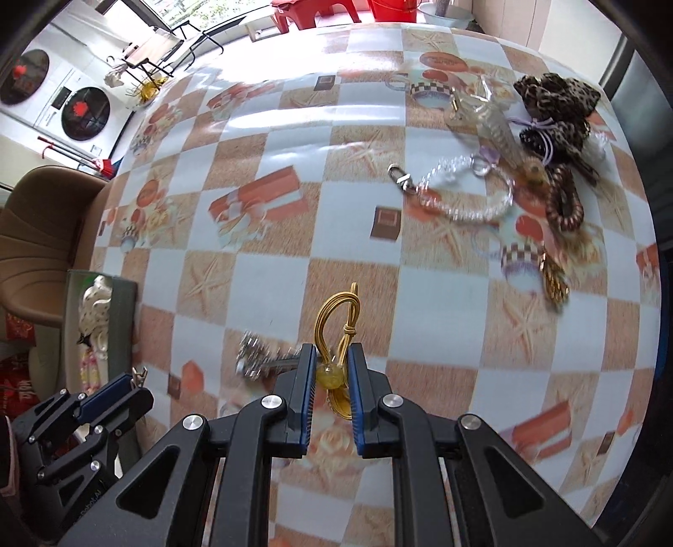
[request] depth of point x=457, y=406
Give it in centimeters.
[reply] The depth is 15.2 centimeters.
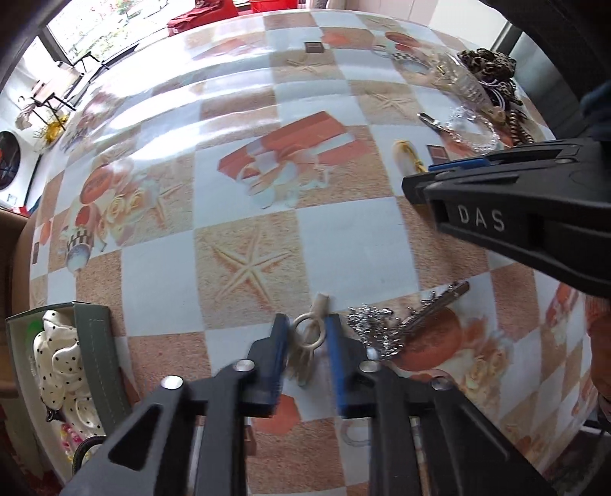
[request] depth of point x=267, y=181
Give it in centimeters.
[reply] The depth is 14.4 centimeters.
